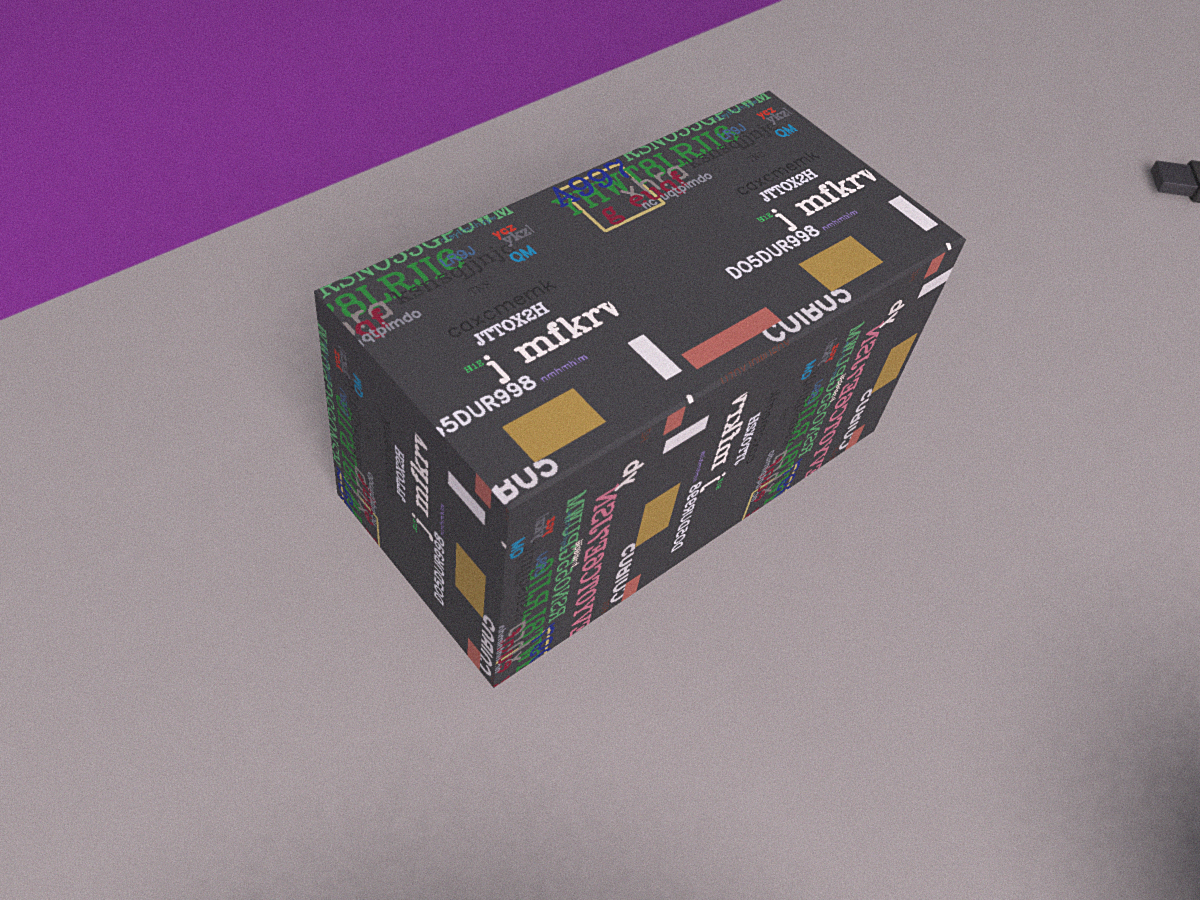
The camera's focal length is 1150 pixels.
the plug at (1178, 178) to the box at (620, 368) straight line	26.8 centimetres
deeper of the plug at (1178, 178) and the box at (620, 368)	the plug
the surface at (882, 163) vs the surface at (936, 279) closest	the surface at (936, 279)
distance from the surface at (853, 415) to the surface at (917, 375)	4.8 centimetres
